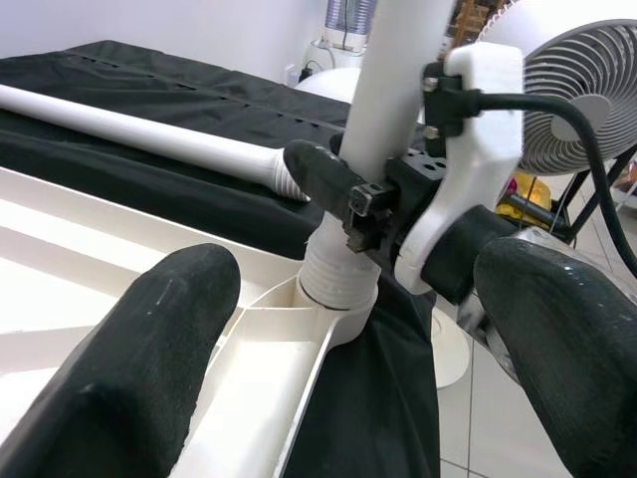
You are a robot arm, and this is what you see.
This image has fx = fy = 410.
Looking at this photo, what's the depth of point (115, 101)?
55.2 cm
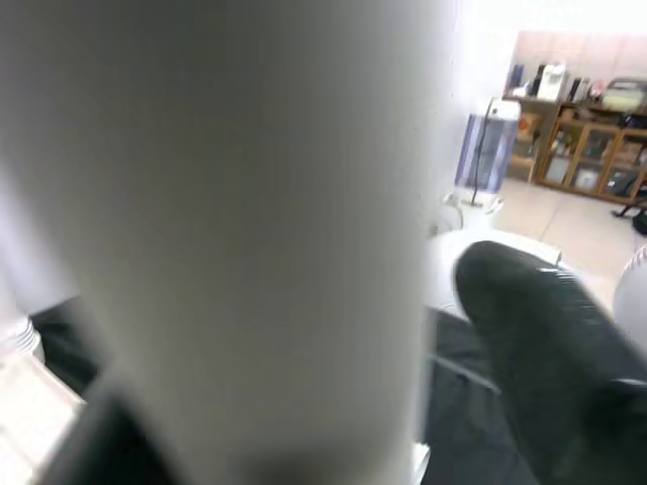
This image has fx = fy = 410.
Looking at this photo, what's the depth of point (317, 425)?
6.3 cm
